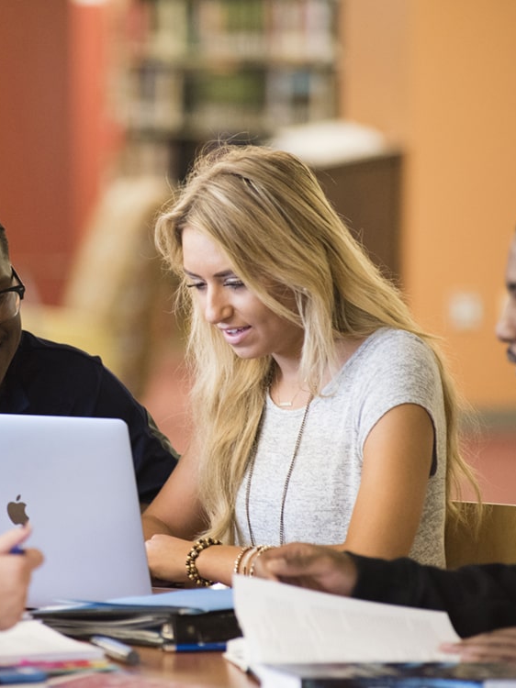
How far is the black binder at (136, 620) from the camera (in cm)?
407.5
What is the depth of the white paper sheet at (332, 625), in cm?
396.3
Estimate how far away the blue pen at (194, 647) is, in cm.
405.9
